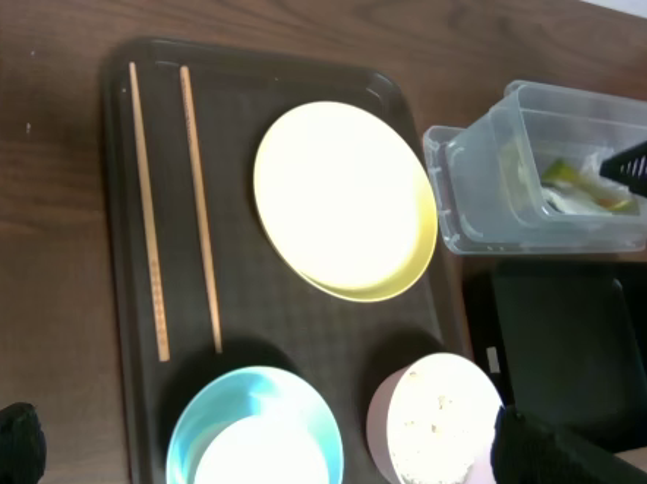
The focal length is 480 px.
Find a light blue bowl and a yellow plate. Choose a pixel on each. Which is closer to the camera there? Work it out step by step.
Light blue bowl: pixel (258, 389), depth ≈ 31.8 cm
Yellow plate: pixel (343, 195), depth ≈ 43.6 cm
Depths: 31.8 < 43.6
Answer: light blue bowl
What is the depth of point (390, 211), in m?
0.450
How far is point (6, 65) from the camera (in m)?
0.357
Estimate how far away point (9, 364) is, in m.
0.305
